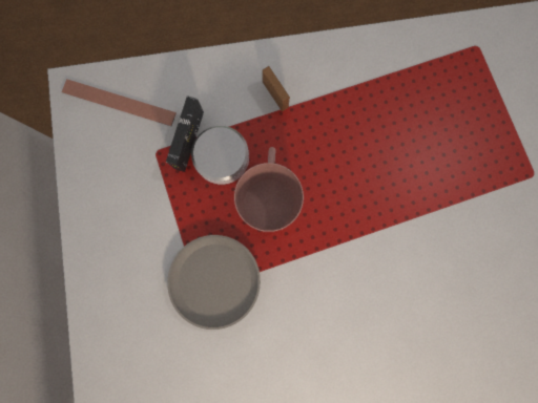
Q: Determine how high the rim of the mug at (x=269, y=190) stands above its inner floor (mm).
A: 83
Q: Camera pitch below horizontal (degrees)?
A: 83
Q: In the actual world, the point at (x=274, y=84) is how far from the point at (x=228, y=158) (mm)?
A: 131
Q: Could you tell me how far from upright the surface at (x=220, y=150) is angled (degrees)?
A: 90
